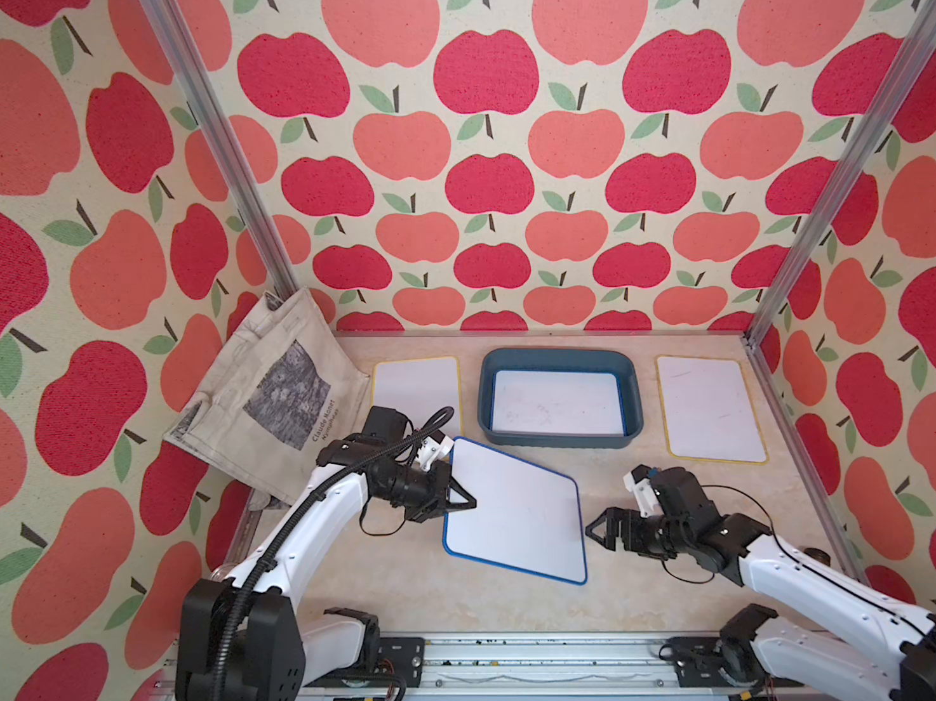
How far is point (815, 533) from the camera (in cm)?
89.8
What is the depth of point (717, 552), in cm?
60.9
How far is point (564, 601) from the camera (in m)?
0.819
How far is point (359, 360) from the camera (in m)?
1.170
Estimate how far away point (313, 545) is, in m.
0.482
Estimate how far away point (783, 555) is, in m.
0.558
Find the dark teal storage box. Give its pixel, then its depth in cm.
(621, 361), 108.6 cm
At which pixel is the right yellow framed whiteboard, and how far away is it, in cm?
(709, 413), 106.8 cm
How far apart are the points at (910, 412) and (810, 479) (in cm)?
28.5
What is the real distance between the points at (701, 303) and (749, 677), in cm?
83.3
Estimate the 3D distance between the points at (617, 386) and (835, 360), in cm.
44.5
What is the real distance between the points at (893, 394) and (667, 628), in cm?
56.9
